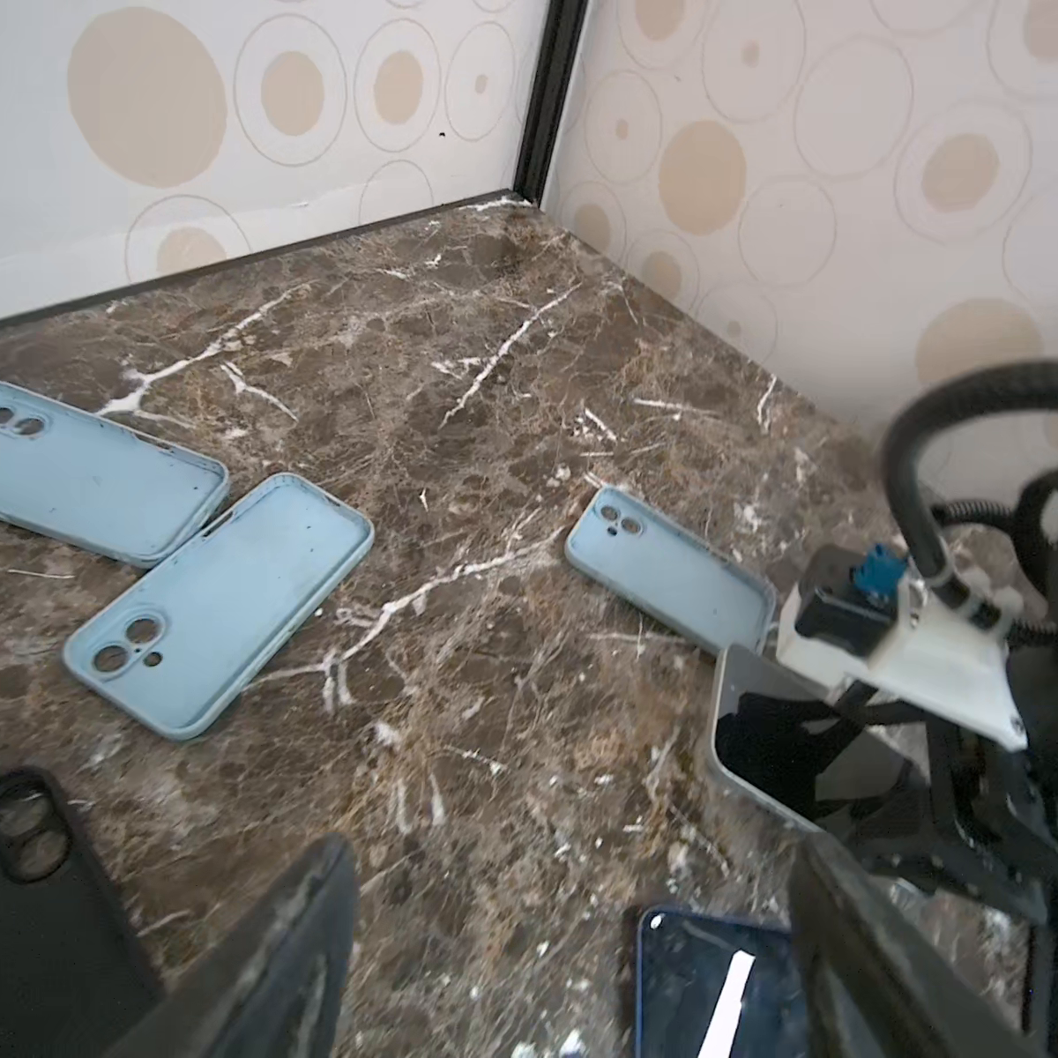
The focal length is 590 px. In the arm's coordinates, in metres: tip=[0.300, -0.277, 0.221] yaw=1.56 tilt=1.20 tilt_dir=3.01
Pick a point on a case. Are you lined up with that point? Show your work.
Case: pixel (6, 453)
Spot straight below the gripper: (416, 1005)
Error right in the image ~ -0.261 m
Error up in the image ~ 0.228 m
Image right, in the arm's axes = (cos(yaw), sin(yaw)) = (cos(1.56), sin(1.56)) = (0.011, 1.000)
Image up, in the arm's axes = (-sin(yaw), cos(yaw)) = (-1.000, 0.011)
Move = error right * image right + error up * image up = -0.261 * (0.011, 1.000) + 0.228 * (-1.000, 0.011) = (-0.231, -0.258) m
New position = tip + move = (0.300, -0.277) + (-0.231, -0.258) = (0.069, -0.535) m
Length of the move = sqrt((-0.231)**2 + (-0.258)**2) = 0.346 m
Lined up (within 0.02 m)? 0.346 >= 0.02, so no
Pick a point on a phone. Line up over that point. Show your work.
Phone: pixel (717, 967)
Spot straight below the gripper: (416, 1005)
Error right in the image ~ 0.134 m
Error up in the image ~ 0.013 m
Image right, in the arm's axes = (cos(yaw), sin(yaw)) = (cos(1.56), sin(1.56)) = (0.011, 1.000)
Image up, in the arm's axes = (-sin(yaw), cos(yaw)) = (-1.000, 0.011)
Move = error right * image right + error up * image up = 0.134 * (0.011, 1.000) + 0.013 * (-1.000, 0.011) = (-0.012, 0.134) m
New position = tip + move = (0.300, -0.277) + (-0.012, 0.134) = (0.288, -0.143) m
Length of the move = sqrt((-0.012)**2 + 0.134**2) = 0.135 m
Lined up to begin with (within 0.02 m)? 0.135 >= 0.02, so no
